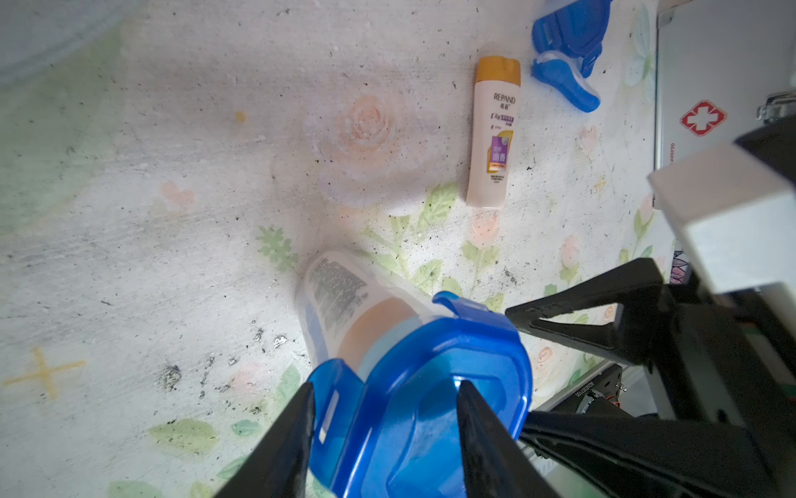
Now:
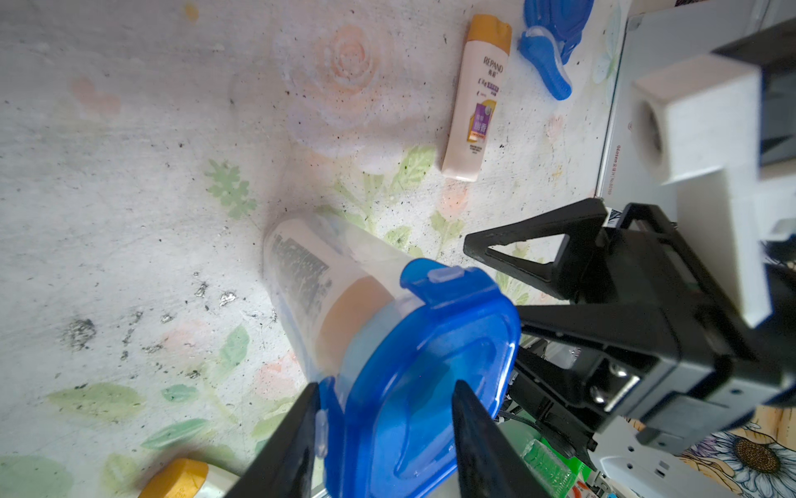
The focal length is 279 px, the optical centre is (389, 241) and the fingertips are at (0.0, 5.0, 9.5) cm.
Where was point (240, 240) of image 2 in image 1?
[287, 289]
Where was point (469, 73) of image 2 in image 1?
[480, 111]
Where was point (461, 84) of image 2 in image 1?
[475, 122]
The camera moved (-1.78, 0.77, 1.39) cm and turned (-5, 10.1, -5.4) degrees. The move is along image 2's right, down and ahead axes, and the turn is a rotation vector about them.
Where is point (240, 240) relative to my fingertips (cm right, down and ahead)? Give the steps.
Match in image 1: (287, 289)
Lens distortion: small
Without the rotation = (287, 289) rotated by (5, -10.1, 5.4) degrees = (225, 254)
Shift in x = 225 − 240 = -15 px
Pixels from centre = 225 − 389 = -164 px
Depth = (focal length × move right − pixels from centre × move ahead) ÷ shift = (279 × (-1.78) − (-164) × 1.39) ÷ (-15) = (-496.62 − (-227.96)) ÷ (-15) = -268.66 ÷ (-15) = 17.9 cm
Right of the camera = (x − centre x) × depth ÷ focal length = (240 − 389) × 17.9 ÷ 279 = -9.6 cm
Down from the camera = (y − centre y) × depth ÷ focal length = (240 − 241) × 17.9 ÷ 279 = -0.1 cm
Offset = (right, down, depth) − fingertips = (-9.6, -0.1, 17.9) − (0.0, 5.0, 9.5) = (-9.6, -5.1, 8.4) cm
Between the fingers? no
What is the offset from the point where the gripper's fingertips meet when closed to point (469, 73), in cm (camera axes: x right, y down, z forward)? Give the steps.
Match in image 1: (480, 111)
Lens distortion: small
Without the rotation = (480, 111) rotated by (5, -10.1, 5.4) degrees = (444, 94)
Shift in x = 444 − 469 = -25 px
Pixels from centre = 444 − 389 = 55 px
Depth = (focal length × move right − pixels from centre × move ahead) ÷ shift = (279 × (-1.78) − 55 × 1.39) ÷ (-25) = (-496.62 − 76.45) ÷ (-25) = -573.07 ÷ (-25) = 22.9 cm
Right of the camera ≈ 6.6 cm
Down from the camera ≈ -12.9 cm
Offset = (right, down, depth) − fingertips = (6.6, -12.9, 22.9) − (0.0, 5.0, 9.5) = (6.6, -17.9, 13.4) cm
Between the fingers? no
